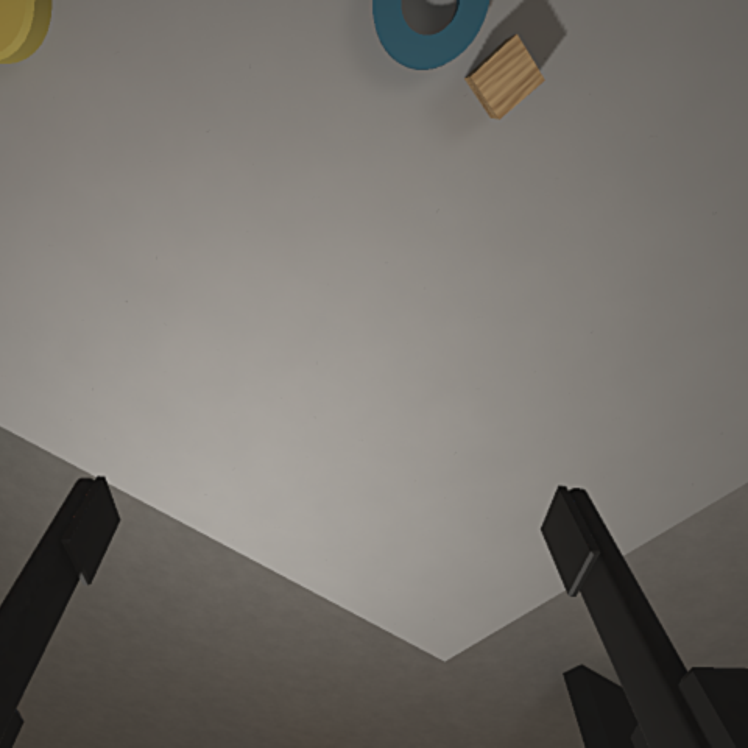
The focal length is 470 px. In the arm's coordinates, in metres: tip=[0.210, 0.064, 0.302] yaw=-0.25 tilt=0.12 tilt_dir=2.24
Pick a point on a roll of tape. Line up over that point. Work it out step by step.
Roll of tape: at (427, 47)
Where the gripper would land: (372, 213)
Gap right in the image ~ 0.027 m
Gap up in the image ~ 0.097 m
Image right, in the arm's axes = (cos(yaw), sin(yaw)) = (cos(-0.25), sin(-0.25)) = (0.969, -0.247)
Image up, in the arm's axes = (-sin(yaw), cos(yaw)) = (0.247, 0.969)
Move = gap right * image right + gap up * image up = 0.027 * (0.969, -0.247) + 0.097 * (0.247, 0.969) = (0.050, 0.087) m
Goal = tip + move = (0.210, 0.064) + (0.050, 0.087) = (0.260, 0.151) m
Distance to move = sqrt(0.050**2 + 0.087**2) = 0.100 m
Already lined up (within 0.02 m)? 0.100 >= 0.02, so no
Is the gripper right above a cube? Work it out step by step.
Cube: at (504, 78)
Where the gripper would land: (372, 213)
Gap right in the image ~ 0.070 m
Gap up in the image ~ 0.082 m
Image right, in the arm's axes = (cos(yaw), sin(yaw)) = (cos(-0.25), sin(-0.25)) = (0.969, -0.247)
Image up, in the arm's axes = (-sin(yaw), cos(yaw)) = (0.247, 0.969)
Move = gap right * image right + gap up * image up = 0.070 * (0.969, -0.247) + 0.082 * (0.247, 0.969) = (0.088, 0.062) m
Goal = tip + move = (0.210, 0.064) + (0.088, 0.062) = (0.298, 0.126) m
Distance to move = sqrt(0.088**2 + 0.062**2) = 0.108 m
Lined up (within 0.02 m)? 0.108 >= 0.02, so no
